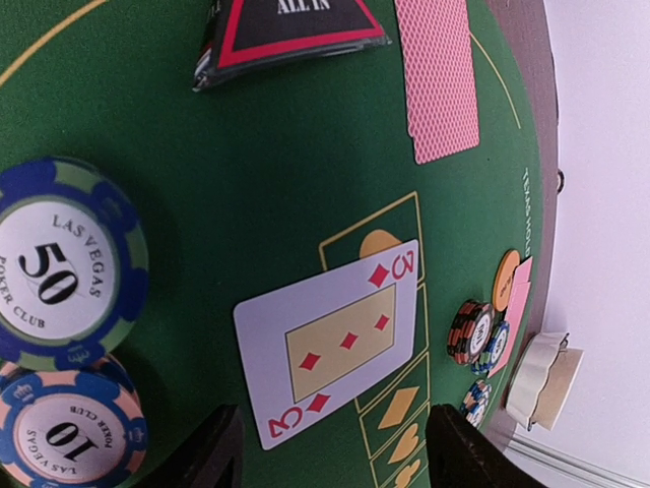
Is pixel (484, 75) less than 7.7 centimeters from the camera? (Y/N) N
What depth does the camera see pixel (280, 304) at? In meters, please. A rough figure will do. 0.10 meters
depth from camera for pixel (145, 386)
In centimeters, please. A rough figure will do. 8 centimeters
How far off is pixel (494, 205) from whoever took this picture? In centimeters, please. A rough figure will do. 20 centimeters
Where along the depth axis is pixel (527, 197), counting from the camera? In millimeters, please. 254 millimeters
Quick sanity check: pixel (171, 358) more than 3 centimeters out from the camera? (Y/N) Y
